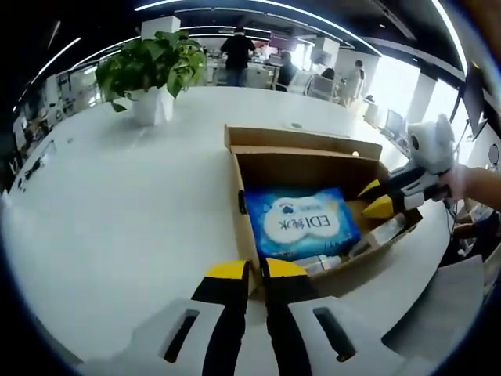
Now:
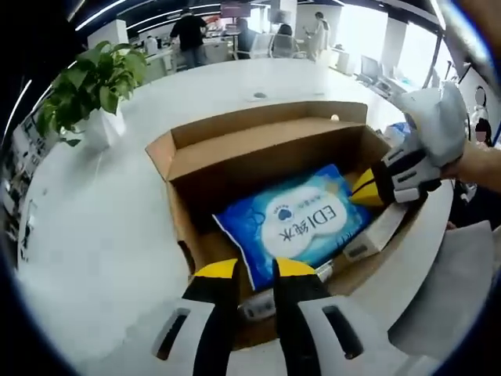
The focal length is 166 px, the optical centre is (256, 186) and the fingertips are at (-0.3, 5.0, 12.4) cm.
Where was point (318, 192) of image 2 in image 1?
[320, 204]
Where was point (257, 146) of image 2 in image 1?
[293, 152]
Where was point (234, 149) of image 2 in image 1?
[276, 150]
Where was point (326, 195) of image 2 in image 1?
[326, 208]
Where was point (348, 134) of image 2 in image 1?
[363, 165]
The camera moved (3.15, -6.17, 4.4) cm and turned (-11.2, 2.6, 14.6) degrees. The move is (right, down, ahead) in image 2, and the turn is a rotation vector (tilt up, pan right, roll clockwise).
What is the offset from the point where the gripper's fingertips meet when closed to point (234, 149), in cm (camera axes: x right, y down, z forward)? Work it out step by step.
Match in image 1: (276, 150)
Lens distortion: small
With the camera's turn undone = (276, 150) rotated by (11.2, -2.6, -14.6) degrees = (255, 111)
Shift in y = 111 - 149 = -38 px
Pixels from centre = 111 - 186 = -75 px
Depth = (focal length * move down - pixels from centre * move ahead) / shift = (166 * (-6.17) - (-75) * 4.4) / (-38) = (-1024.22 - (-330)) / (-38) = -694.22 / (-38) = 18.3 cm
Right of the camera ~ -2.5 cm
Down from the camera ~ -4.2 cm
Offset = (right, down, depth) - fingertips = (-2.5, -4.2, 18.3) - (-0.3, 5.0, 12.4) = (-2.2, -9.2, 5.9) cm
Between the fingers? no
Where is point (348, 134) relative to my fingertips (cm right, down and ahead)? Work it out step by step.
Match in image 1: (363, 165)
Lens distortion: too large to triangulate
Estimated depth ~ 21.1 cm
Right of the camera ~ 13.8 cm
Down from the camera ~ -7.8 cm
Offset = (right, down, depth) - fingertips = (13.8, -7.8, 21.1) - (-0.3, 5.0, 12.4) = (14.1, -12.8, 8.7) cm
Between the fingers? no
